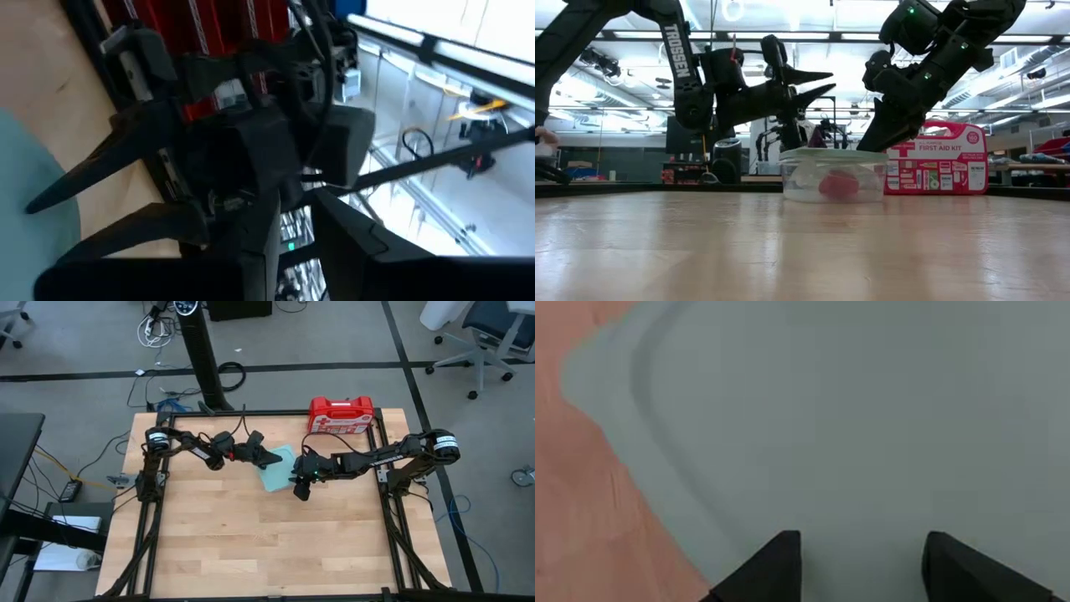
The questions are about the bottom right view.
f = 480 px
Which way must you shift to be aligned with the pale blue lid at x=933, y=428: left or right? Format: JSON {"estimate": "right"}
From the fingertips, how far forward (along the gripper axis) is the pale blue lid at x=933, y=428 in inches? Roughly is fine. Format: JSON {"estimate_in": 2}
